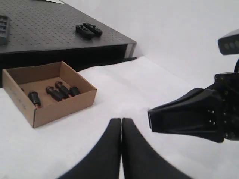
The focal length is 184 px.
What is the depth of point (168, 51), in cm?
76.7
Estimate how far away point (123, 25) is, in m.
0.897
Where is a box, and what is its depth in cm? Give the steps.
Position in the image: (63, 106)
Endpoints: (13, 101), (79, 75)
Apparent size = √((79 - 13)² + (101 - 75)²) = 71 px
Actual size ≈ 15.8 cm
Distance = focal length · actual size / apparent size = 184 · 15.8 / 71 = 40.9 cm
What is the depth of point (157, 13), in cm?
76.2
